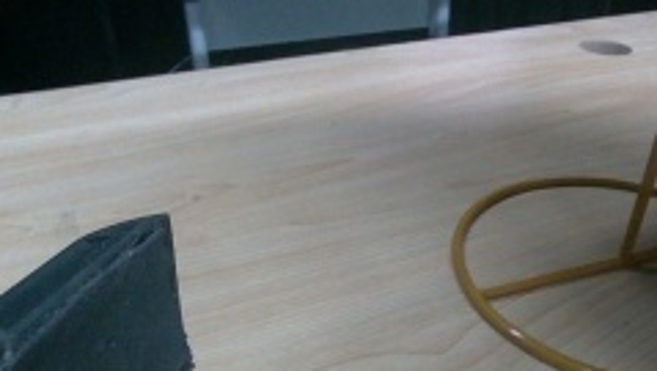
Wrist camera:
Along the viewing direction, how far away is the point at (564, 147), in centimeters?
around 36.8cm
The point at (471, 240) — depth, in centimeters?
around 28.3cm
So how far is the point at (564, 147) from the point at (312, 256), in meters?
around 0.190m
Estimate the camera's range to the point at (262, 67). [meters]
around 0.515m
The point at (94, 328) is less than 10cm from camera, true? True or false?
true
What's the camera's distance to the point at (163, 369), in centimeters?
around 8.9cm
